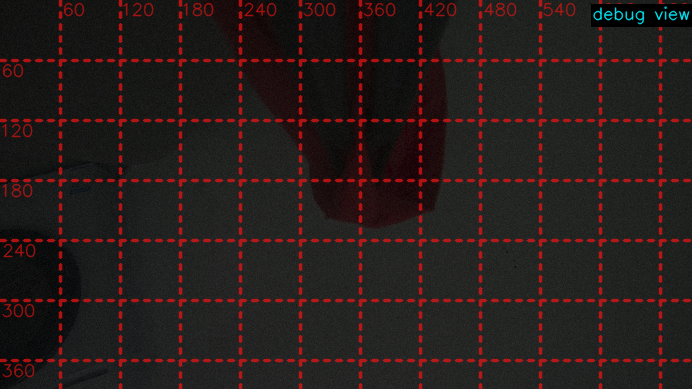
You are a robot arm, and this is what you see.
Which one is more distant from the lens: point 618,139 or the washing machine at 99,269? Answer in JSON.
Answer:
{"result": "washing machine at 99,269"}
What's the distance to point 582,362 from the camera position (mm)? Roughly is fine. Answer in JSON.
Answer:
{"result_mm": 353}
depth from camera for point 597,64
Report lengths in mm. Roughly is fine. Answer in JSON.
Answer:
{"result_mm": 357}
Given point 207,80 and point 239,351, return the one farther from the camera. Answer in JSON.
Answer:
{"result": "point 239,351"}
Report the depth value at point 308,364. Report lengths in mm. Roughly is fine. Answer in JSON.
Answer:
{"result_mm": 556}
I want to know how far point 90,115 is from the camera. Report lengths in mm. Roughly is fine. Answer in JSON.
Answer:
{"result_mm": 462}
